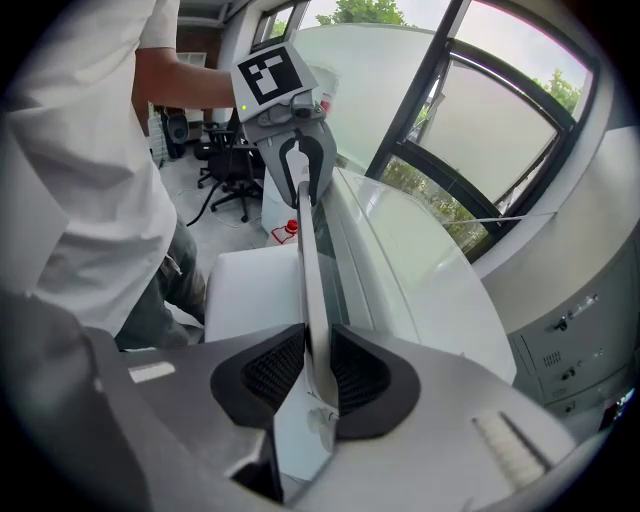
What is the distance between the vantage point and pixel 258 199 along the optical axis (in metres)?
1.611

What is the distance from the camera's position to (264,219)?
4.223ft

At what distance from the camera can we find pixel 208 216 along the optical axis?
1297 millimetres

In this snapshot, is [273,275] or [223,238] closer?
[273,275]

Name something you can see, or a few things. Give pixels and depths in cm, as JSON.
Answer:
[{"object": "handle", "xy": [310, 270], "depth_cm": 13.0}]

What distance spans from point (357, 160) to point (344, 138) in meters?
0.230

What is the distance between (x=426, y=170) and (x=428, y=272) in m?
0.993

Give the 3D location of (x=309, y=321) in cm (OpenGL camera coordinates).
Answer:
(-0.5, -5.3, -10.9)

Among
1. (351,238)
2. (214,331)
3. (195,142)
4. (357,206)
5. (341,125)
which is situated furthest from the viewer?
(195,142)

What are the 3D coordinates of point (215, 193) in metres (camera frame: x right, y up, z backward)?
(-1.176, 0.686, -1.519)

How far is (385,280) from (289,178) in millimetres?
166

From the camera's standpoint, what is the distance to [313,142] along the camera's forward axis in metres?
0.177

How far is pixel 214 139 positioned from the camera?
1.446 m

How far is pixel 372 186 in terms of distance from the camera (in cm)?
24.0

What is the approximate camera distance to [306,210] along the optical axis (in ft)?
0.582

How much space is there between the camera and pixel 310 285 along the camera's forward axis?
0.406ft

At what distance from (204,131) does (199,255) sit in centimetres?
120.9

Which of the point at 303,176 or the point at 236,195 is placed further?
the point at 236,195
